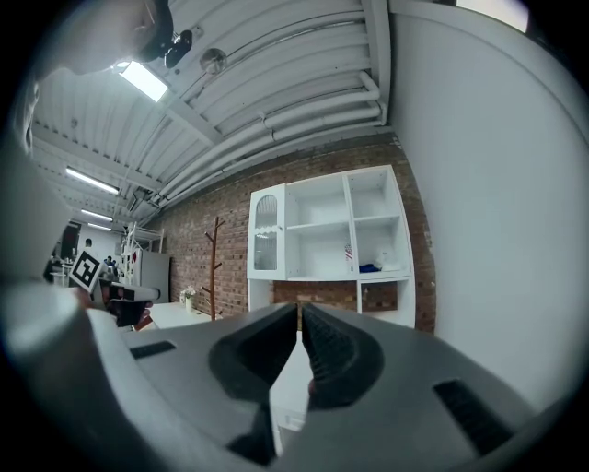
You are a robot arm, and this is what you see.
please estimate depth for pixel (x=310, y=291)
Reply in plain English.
Pixel (x=310, y=291) lies at roughly 41.2 inches from the camera.

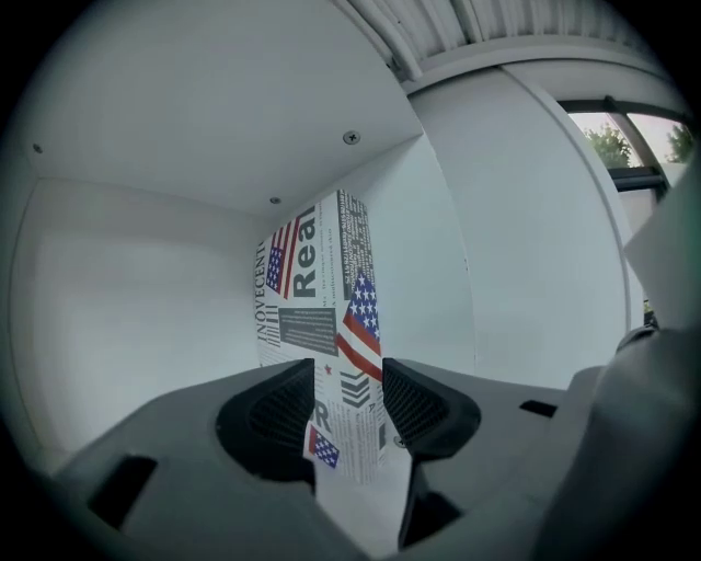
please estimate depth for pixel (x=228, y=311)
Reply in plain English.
Pixel (x=228, y=311) lies at roughly 6.9 inches from the camera.

